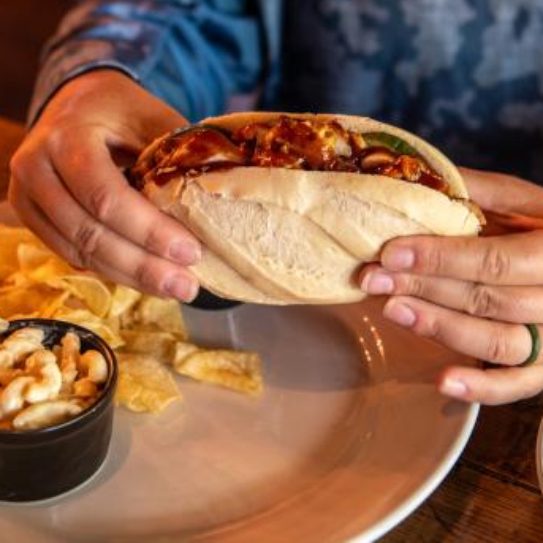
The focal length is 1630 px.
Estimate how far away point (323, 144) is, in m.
0.699
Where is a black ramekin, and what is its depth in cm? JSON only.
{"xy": [21, 448], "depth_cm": 66.2}
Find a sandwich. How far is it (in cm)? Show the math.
Position in the image: (299, 198)
Edges: (135, 186), (477, 208)
Apparent size = √((477 − 135)² + (208 − 186)²) = 343 px
Physical size ≈ 14.8 cm
Distance from the camera = focal length × physical size / apparent size = 1630 × 14.8 / 343 = 70.3 cm
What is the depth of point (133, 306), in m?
0.795
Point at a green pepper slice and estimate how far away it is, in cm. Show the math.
Position in the image: (388, 143)
Edges: (361, 133), (418, 152)
Apparent size = √((418 − 361)² + (152 − 133)²) = 60 px
Physical size ≈ 2.6 cm
Distance from the camera = focal length × physical size / apparent size = 1630 × 2.6 / 60 = 70.6 cm
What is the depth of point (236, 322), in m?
0.804
